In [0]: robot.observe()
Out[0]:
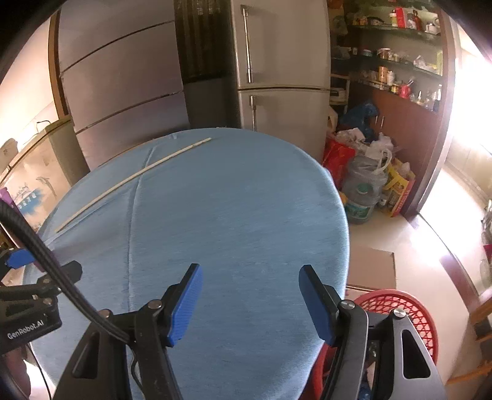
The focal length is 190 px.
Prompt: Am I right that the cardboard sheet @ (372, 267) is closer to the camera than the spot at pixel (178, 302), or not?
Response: No.

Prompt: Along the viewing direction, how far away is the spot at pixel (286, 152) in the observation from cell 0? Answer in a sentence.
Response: The camera is 47.1 centimeters from the spot at pixel (286, 152) in the observation from cell 0.

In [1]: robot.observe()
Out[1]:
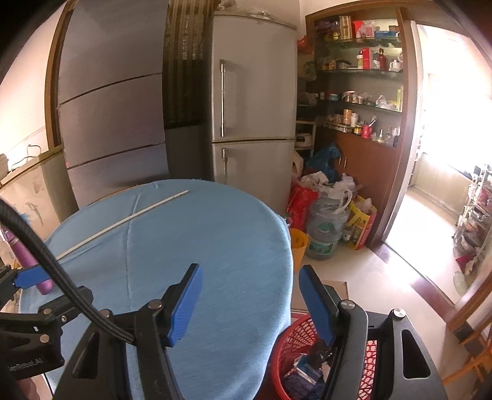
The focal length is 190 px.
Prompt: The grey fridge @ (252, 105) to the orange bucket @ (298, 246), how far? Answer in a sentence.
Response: That's roughly 84.8 centimeters.

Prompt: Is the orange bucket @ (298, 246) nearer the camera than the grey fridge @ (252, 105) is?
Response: No.

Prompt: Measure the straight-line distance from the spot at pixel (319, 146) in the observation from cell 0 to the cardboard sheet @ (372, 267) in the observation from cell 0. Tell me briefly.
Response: Around 84.8 centimeters.

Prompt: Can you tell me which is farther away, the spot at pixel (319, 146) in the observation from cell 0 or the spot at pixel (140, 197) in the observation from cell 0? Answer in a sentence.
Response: The spot at pixel (319, 146) in the observation from cell 0 is more distant.

